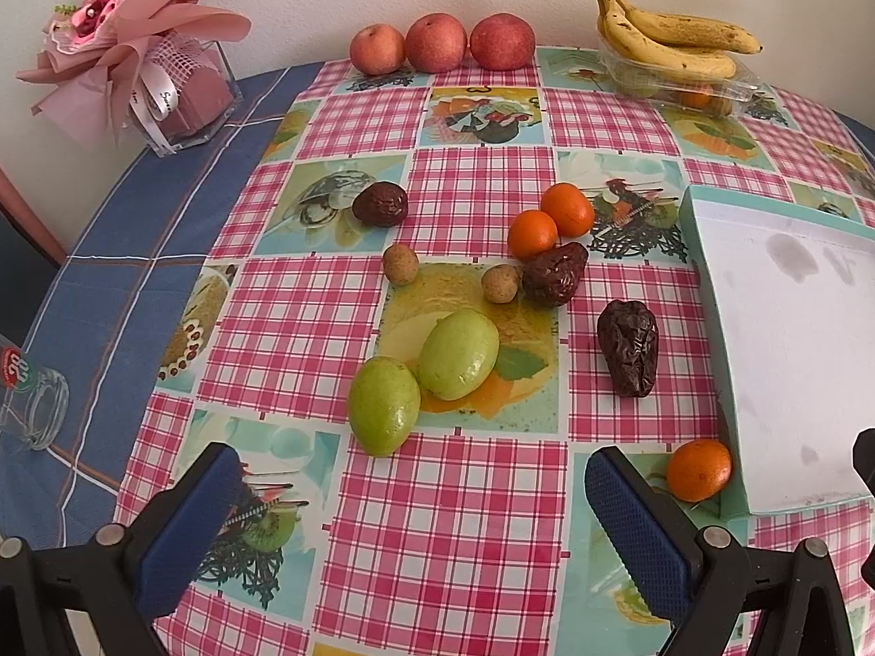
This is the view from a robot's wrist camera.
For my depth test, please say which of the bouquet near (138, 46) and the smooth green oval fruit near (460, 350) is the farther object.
the bouquet

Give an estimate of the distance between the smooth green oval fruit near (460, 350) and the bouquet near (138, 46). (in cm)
approximately 39.0 centimeters

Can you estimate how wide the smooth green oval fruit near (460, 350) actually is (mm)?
approximately 37 millimeters

